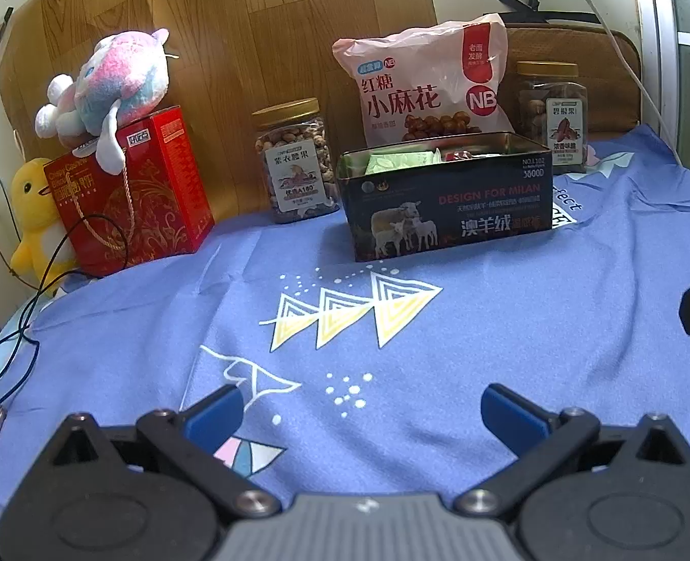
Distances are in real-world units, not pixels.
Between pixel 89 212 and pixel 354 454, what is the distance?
476mm

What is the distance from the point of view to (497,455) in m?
0.17

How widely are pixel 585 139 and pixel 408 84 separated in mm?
264

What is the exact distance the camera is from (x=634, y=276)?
0.775 ft

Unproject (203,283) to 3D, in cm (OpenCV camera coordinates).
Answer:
(-15.1, 0.2, 38.3)

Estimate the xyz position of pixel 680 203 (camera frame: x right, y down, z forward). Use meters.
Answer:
(0.403, -0.101, 0.318)

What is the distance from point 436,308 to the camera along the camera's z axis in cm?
27.6

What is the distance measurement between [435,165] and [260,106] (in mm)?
327

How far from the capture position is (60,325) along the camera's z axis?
375 millimetres

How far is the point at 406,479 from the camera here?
0.554 feet

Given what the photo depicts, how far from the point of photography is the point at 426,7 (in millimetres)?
438

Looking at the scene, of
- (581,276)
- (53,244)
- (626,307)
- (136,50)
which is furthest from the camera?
(53,244)

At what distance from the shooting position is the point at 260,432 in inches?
8.25

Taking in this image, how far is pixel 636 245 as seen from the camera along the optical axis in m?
0.28

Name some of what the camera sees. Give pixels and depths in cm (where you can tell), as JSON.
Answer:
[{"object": "table", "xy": [459, 315], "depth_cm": 26.2}, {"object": "pink snack bag", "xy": [423, 86], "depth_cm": 43.4}, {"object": "red gift box", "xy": [135, 194], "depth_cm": 43.3}, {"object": "yellow duck toy", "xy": [34, 214]}, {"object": "plush toy", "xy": [113, 84], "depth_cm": 34.7}, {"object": "dark open tin", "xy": [447, 198], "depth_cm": 32.2}]

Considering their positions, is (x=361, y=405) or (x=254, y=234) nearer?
(x=361, y=405)

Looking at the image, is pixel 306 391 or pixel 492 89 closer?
pixel 306 391

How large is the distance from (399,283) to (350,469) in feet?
0.56
